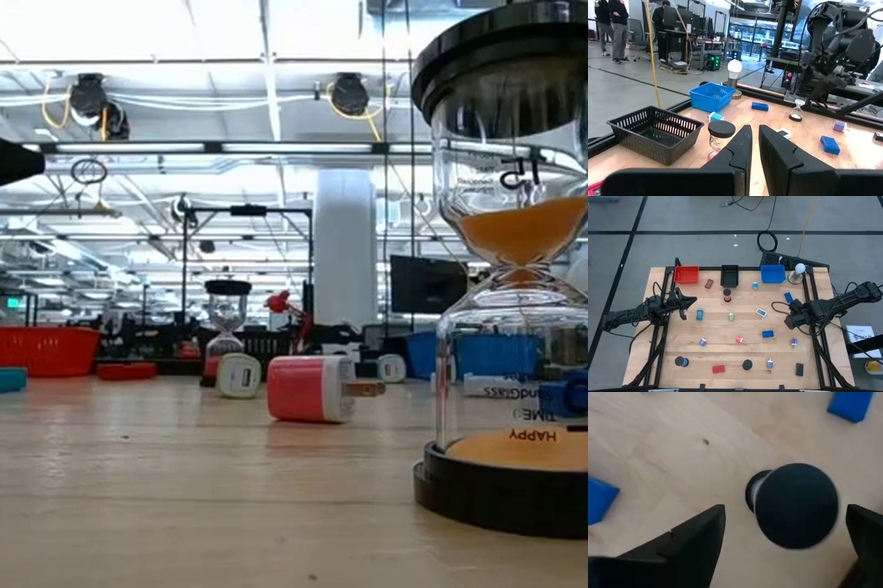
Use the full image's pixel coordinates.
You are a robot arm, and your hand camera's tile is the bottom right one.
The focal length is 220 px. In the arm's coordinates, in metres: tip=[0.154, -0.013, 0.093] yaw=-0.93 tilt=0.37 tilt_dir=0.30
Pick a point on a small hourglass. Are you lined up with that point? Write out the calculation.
Small hourglass: pixel (796, 504)
Going straight down, the gripper lands at: (785, 512)
Error right in the image ≈ 0.003 m
Error up in the image ≈ 0.005 m
Image right, in the arm's axes = (cos(yaw), sin(yaw)) = (cos(-0.93), sin(-0.93)) = (0.598, -0.802)
Image up, in the arm's axes = (-sin(yaw), cos(yaw)) = (0.802, 0.598)
Move = error right × image right + error up × image up = 0.003 × (0.598, -0.802) + 0.005 × (0.802, 0.598) = (0.006, 0.001) m
Target = tip + move = (0.154, -0.013) + (0.006, 0.001) = (0.160, -0.012) m
Distance to move = √(0.006² + 0.001²) = 0.006 m
Lined up (within 0.02 m)? 0.006 < 0.02, so yes
